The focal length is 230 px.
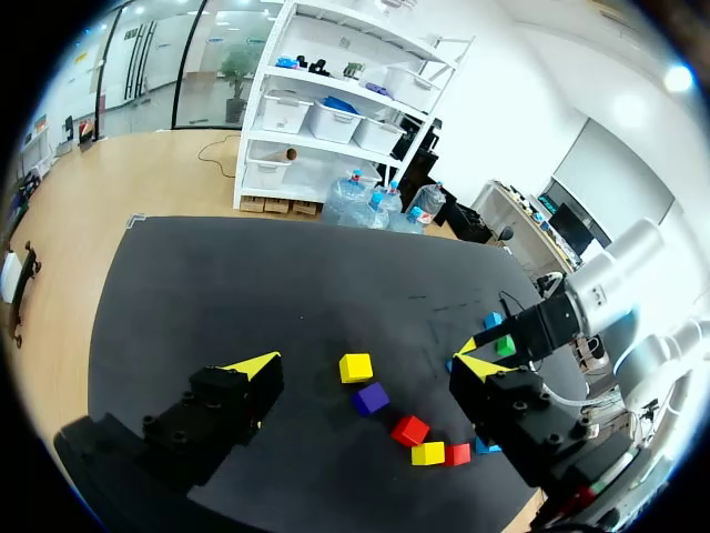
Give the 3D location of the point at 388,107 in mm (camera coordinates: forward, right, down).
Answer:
(1597, 193, -1373)

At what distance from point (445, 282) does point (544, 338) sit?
278mm

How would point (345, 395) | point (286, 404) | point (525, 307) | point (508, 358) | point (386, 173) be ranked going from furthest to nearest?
point (386, 173) → point (525, 307) → point (508, 358) → point (345, 395) → point (286, 404)

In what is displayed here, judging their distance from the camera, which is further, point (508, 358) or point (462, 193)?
point (462, 193)

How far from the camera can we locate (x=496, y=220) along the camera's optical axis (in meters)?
3.056

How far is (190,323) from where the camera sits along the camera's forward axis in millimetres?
226

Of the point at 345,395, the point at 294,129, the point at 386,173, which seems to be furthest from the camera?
the point at 386,173

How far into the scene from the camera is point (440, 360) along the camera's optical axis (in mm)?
350

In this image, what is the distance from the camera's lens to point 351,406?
0.250 metres

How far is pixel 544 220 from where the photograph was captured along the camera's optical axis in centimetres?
207.4

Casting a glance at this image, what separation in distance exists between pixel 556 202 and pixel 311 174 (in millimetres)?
3290

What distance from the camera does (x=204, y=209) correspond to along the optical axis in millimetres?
1317

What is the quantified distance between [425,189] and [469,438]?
212.7 centimetres

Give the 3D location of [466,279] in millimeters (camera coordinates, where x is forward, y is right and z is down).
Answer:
(543, 250, 19)

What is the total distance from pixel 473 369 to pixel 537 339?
0.245m

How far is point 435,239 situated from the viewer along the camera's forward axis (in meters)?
0.607

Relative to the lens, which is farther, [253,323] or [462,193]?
[462,193]

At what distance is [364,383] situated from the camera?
0.278 metres

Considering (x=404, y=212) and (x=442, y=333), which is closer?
(x=442, y=333)

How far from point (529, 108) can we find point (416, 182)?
6.346 feet

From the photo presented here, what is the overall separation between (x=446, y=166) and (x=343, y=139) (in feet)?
4.897

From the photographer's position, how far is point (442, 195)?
2.061 meters

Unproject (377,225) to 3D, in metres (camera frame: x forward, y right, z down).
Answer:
(1.309, 0.068, -0.259)
